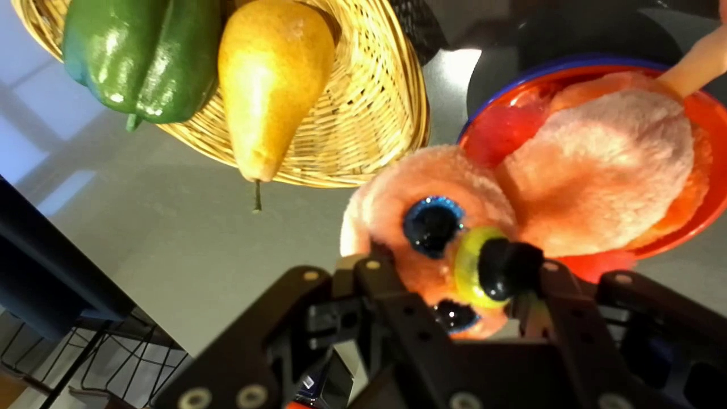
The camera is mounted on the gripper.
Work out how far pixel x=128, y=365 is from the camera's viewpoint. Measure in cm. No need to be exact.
369cm
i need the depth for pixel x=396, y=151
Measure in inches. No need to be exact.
10in
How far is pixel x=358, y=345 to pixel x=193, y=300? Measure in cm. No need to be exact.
64cm
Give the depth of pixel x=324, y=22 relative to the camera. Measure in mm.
240mm
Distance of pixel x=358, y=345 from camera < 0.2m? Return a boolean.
true
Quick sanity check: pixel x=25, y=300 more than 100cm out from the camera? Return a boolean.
true
